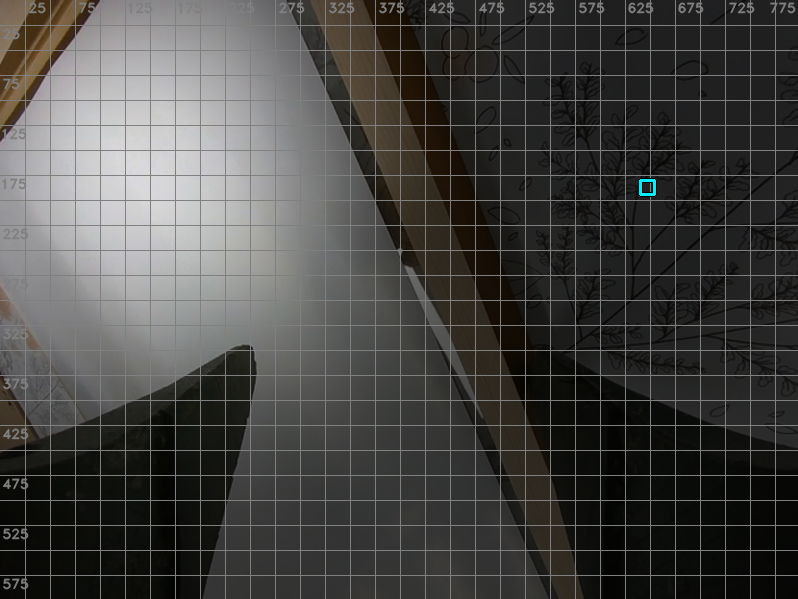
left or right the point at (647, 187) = Right
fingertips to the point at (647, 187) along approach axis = 1.9cm
